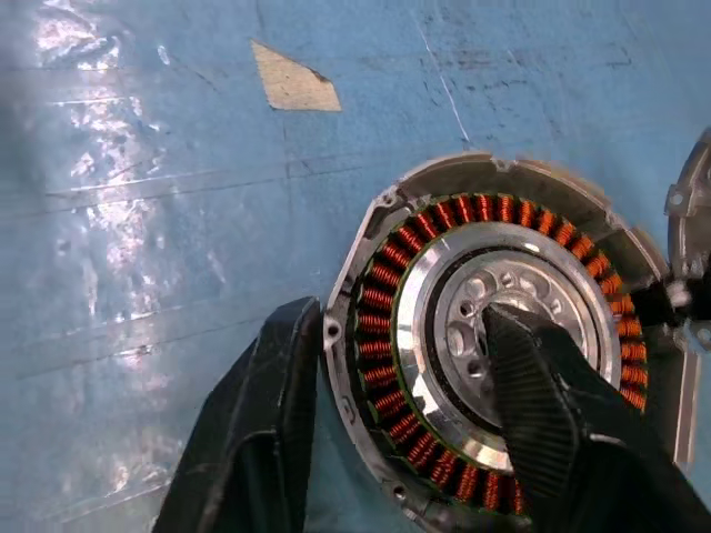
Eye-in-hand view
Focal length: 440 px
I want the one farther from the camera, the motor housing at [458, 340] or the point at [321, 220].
The point at [321, 220].
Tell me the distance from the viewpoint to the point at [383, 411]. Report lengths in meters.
0.097 m.
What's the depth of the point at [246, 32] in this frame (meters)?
0.145 m.
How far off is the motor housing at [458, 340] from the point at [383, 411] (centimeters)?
2.4 cm.
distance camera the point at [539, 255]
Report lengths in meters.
0.112 m.
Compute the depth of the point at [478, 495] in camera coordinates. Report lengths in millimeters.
94 mm.
